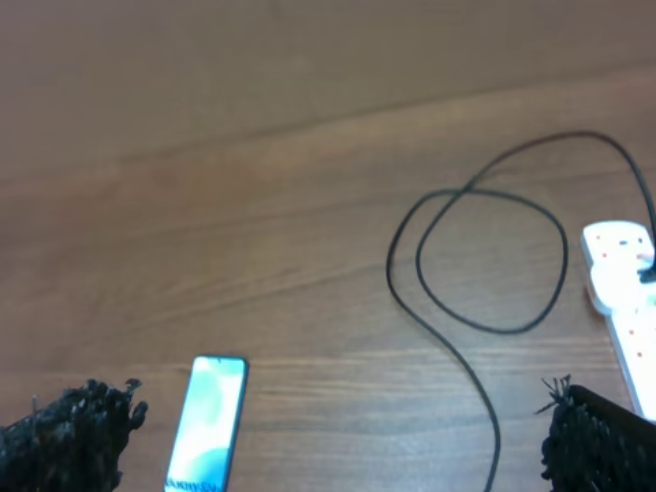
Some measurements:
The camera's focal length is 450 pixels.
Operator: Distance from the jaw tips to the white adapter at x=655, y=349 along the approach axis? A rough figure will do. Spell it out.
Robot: eleven inches
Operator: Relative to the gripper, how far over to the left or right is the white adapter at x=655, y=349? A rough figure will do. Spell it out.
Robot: right by twelve inches
